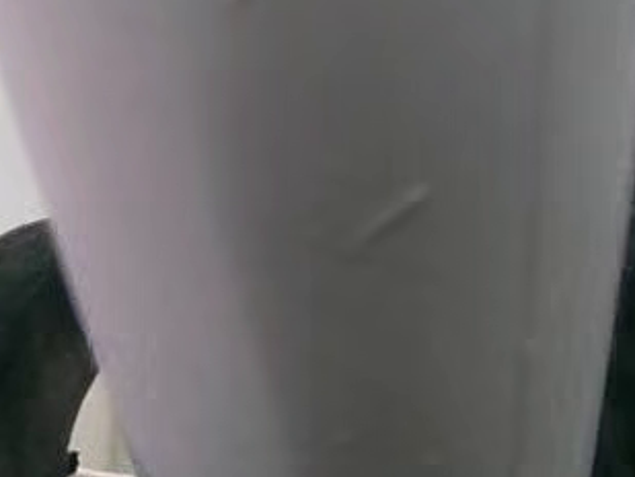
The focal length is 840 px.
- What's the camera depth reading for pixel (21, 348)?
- 6.9 cm.
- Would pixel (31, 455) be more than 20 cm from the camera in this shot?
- No.
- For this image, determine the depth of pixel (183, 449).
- 6.2 cm.
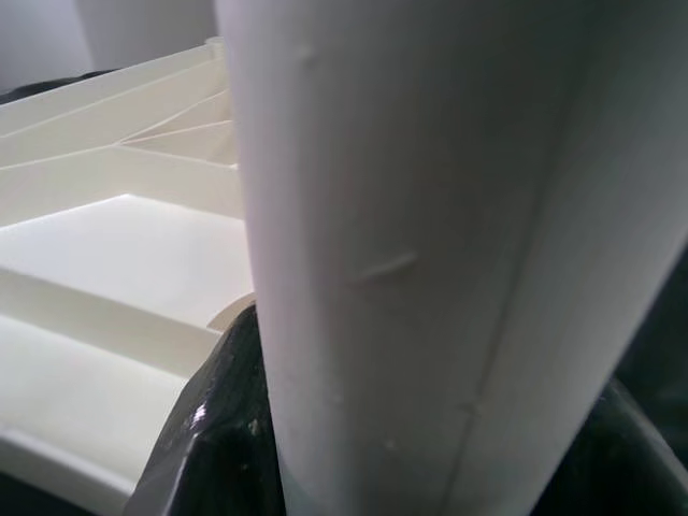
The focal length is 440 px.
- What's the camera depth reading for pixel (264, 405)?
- 6.0 cm.
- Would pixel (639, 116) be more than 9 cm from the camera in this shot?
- No.
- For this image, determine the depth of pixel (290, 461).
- 6.0 cm.
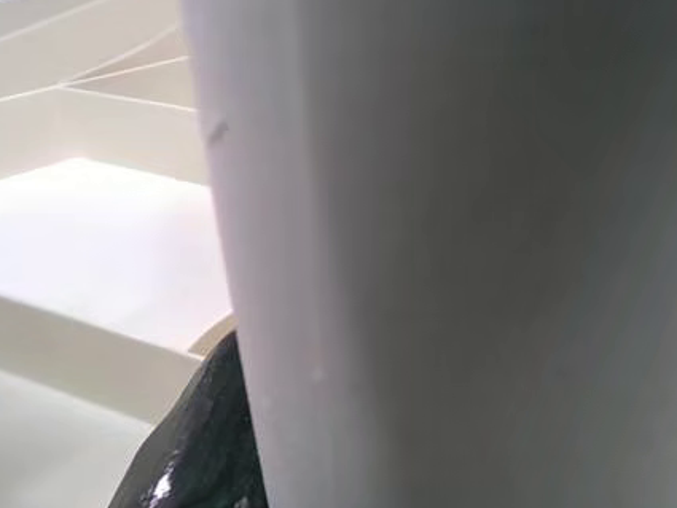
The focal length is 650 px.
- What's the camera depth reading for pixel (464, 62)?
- 4.3 cm.
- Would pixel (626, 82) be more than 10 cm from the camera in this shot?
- No.
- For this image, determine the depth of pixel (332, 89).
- 4.7 cm.
